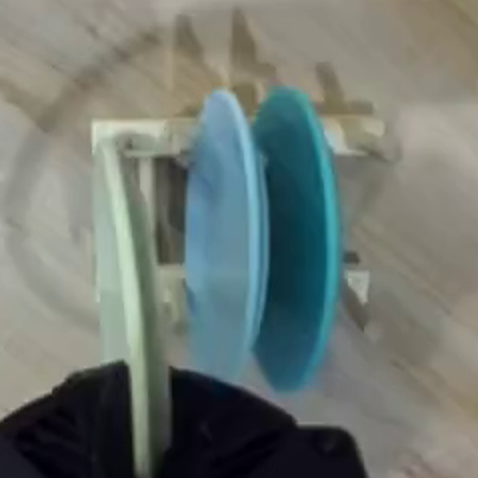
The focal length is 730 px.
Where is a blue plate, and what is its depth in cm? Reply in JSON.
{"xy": [303, 291], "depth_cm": 24.4}
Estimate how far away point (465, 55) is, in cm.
31.5
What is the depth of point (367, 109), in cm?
32.4
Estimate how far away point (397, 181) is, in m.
0.334
